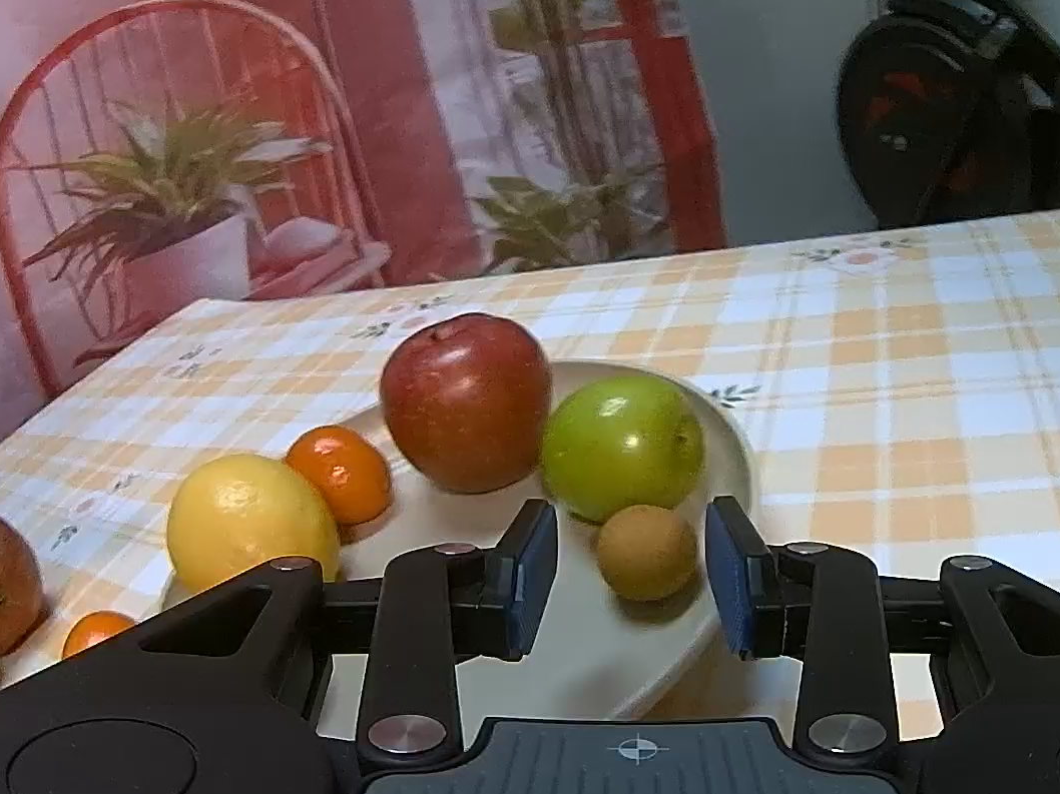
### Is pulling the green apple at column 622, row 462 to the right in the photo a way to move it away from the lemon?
yes

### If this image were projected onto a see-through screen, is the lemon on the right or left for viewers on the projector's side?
left

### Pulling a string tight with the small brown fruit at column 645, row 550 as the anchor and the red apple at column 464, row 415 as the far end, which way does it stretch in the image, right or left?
left

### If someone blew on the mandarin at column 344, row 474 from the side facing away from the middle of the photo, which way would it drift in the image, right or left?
right

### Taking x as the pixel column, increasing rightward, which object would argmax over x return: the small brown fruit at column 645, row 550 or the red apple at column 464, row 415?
the small brown fruit

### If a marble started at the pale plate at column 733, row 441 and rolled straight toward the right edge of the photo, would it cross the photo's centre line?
no

